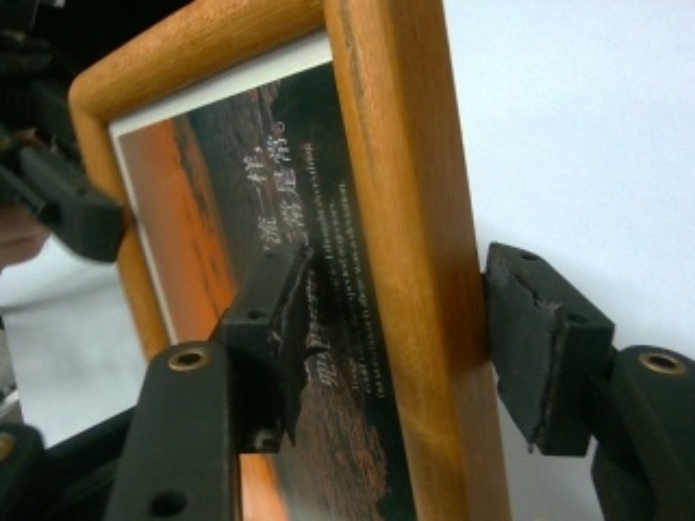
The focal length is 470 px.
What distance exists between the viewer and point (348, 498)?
119 mm

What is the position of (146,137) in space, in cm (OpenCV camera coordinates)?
(-6.5, -4.0, 15.3)

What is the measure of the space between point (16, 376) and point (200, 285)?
9.68 inches

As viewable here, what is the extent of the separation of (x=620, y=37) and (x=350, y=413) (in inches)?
13.38

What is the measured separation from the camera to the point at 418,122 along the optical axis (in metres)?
0.077

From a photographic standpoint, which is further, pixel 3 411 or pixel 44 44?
pixel 3 411

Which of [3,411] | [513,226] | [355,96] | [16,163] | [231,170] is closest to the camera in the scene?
[355,96]

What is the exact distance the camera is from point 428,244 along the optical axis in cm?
7.9

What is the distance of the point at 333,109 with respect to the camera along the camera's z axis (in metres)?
0.087

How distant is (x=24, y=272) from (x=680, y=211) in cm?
48.2

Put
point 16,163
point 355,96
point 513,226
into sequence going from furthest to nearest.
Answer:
1. point 513,226
2. point 16,163
3. point 355,96

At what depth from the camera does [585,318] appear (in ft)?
0.234

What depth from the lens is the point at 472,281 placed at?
3.57 inches

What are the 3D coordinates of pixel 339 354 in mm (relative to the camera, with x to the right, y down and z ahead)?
(-2, 20, 102)

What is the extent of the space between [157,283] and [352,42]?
0.425 ft

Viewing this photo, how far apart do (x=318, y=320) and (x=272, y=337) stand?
0.033 meters

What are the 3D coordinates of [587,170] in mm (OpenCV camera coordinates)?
(128, -48, 251)

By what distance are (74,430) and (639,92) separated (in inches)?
14.90

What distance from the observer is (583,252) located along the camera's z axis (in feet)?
0.717

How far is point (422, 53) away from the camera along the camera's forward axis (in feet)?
0.257

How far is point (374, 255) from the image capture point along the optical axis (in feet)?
0.273

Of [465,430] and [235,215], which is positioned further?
[235,215]
